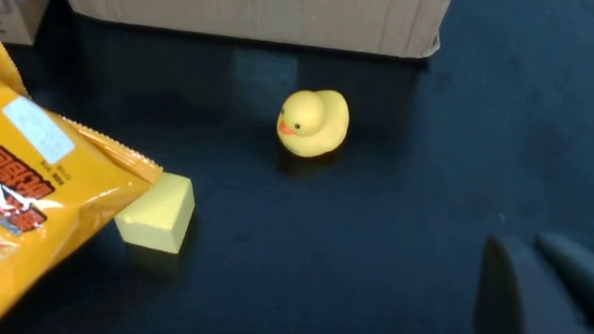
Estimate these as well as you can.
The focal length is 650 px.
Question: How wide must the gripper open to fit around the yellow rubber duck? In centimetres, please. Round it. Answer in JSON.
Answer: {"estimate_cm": 5}

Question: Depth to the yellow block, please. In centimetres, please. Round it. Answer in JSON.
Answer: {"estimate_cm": 37}

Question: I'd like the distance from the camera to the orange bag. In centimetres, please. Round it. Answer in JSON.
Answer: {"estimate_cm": 32}

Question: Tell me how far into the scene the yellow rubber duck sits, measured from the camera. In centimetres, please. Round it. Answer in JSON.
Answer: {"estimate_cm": 41}

